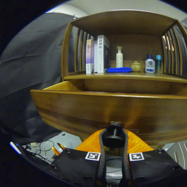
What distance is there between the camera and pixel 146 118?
117mm

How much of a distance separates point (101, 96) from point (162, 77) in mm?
248

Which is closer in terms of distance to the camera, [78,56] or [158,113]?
[158,113]

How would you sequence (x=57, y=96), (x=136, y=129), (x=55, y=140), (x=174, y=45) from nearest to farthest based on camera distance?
(x=136, y=129) → (x=57, y=96) → (x=174, y=45) → (x=55, y=140)

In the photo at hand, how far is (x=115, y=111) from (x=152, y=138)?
4.30 inches

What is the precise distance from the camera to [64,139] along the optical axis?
886 mm

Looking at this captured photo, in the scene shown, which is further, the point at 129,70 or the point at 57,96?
the point at 129,70

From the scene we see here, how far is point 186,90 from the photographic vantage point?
15.8 centimetres

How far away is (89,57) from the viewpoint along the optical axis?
0.436 m

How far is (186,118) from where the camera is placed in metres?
0.082

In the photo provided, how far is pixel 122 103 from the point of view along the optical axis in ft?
0.411

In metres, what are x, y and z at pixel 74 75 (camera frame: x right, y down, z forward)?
(-0.089, -0.093, 0.383)

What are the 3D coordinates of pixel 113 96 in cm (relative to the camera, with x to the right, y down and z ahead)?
(3.1, 0.5, 12.7)

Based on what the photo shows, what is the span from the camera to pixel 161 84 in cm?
31.3

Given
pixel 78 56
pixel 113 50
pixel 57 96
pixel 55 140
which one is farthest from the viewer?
pixel 55 140

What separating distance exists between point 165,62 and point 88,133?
0.631m

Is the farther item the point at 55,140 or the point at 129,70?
the point at 55,140

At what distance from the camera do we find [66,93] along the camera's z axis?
6.52 inches

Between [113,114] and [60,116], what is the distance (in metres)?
0.134

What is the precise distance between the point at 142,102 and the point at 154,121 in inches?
2.05

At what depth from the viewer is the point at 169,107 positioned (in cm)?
9.6

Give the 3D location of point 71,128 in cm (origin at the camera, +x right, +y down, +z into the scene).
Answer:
(-6.2, 9.6, 19.3)

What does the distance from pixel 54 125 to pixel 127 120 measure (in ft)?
0.687
